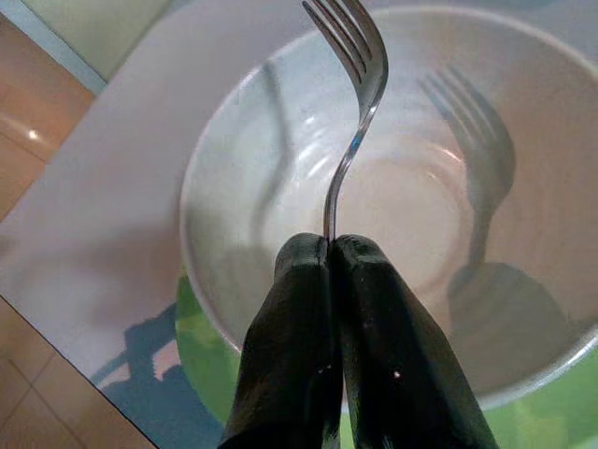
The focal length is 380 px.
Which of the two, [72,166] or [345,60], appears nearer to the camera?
[345,60]

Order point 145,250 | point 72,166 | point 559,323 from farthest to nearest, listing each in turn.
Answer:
point 72,166 → point 145,250 → point 559,323

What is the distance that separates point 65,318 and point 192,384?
98mm

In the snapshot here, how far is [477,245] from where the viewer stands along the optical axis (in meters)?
0.15

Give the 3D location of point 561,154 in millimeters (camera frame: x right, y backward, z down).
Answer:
(86, -125, -22)

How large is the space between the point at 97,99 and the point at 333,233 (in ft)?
0.84

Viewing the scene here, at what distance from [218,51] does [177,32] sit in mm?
50

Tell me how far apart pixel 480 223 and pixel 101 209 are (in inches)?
8.83

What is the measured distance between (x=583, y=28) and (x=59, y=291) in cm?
31.9

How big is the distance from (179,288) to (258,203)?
0.07 m

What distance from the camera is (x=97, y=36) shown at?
12.43 inches

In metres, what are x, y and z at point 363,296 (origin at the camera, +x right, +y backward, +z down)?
(0.012, -0.071, 0.014)

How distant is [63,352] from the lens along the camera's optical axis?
216 millimetres

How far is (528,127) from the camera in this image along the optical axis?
13.5cm

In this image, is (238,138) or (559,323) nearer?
(559,323)

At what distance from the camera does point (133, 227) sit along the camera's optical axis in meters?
0.23

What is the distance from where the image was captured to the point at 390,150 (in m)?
0.17

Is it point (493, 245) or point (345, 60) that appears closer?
point (345, 60)

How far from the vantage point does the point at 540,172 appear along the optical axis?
132mm

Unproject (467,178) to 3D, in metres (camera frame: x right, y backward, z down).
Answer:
(0.068, -0.153, -0.017)

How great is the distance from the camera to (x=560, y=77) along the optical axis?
12.3 cm

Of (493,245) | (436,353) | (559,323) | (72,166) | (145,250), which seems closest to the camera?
(436,353)

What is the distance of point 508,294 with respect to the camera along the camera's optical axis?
0.417ft
